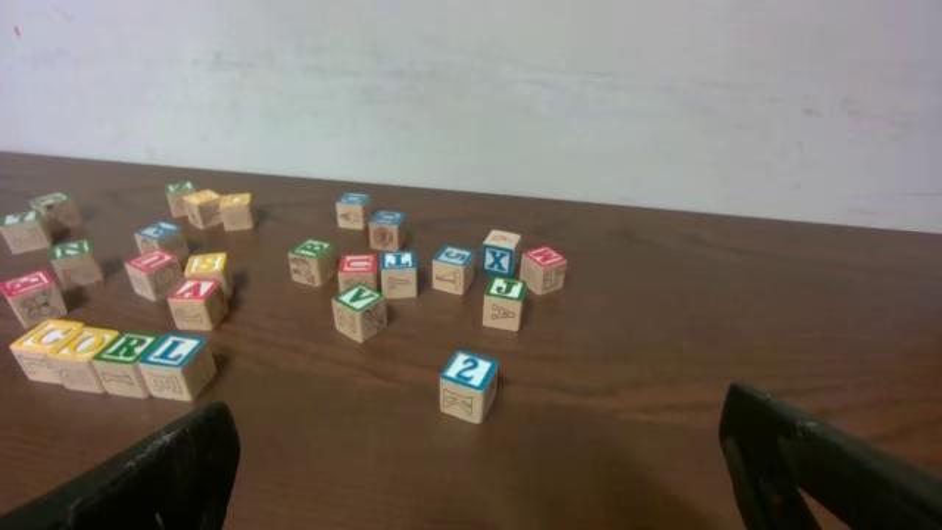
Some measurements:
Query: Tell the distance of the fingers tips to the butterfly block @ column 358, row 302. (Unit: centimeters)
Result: Roughly 28 cm.
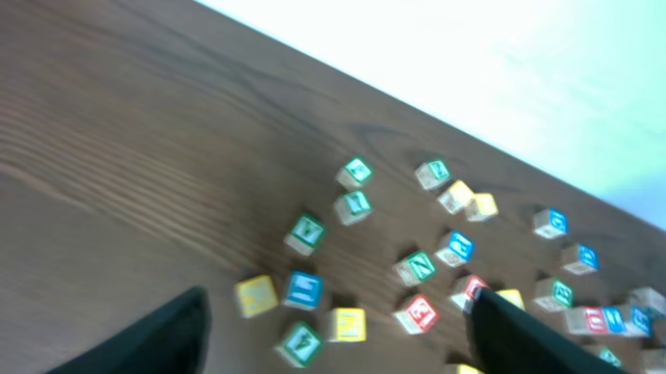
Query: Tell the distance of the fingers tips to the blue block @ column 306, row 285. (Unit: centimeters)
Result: Roughly 26 cm.
